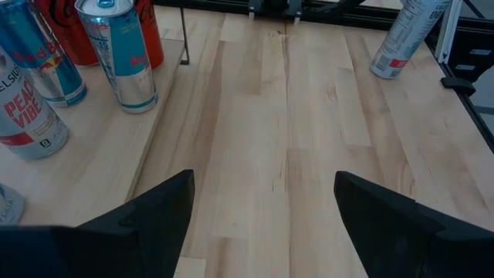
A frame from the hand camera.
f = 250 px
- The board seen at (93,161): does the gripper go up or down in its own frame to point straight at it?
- Down.
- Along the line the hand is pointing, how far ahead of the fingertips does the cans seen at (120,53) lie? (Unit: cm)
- 17.9 centimeters.
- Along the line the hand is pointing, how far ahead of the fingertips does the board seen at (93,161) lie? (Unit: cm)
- 16.4 centimeters.
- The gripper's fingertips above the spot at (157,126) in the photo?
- No.
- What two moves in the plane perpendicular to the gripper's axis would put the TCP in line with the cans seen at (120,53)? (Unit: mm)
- 146 millimeters to the left and 53 millimeters up.
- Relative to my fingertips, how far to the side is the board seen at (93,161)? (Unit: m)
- 0.190 meters to the left.
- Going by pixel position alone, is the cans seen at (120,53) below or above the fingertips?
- Above.
